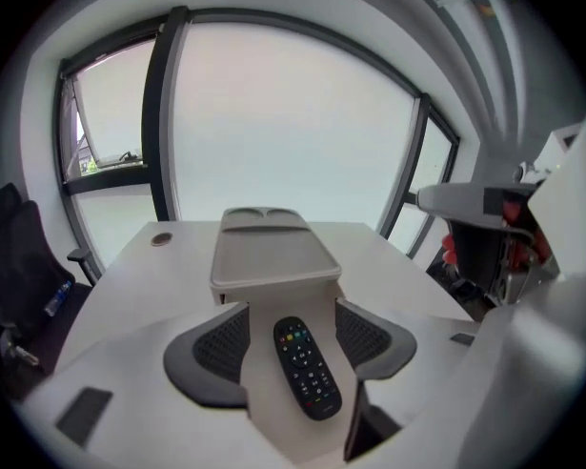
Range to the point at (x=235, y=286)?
Approximately 17.2 cm.
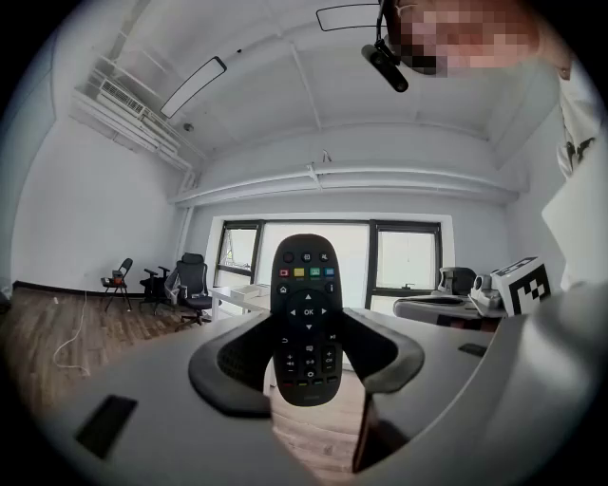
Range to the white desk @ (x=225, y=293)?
Approximately 123.8 cm.
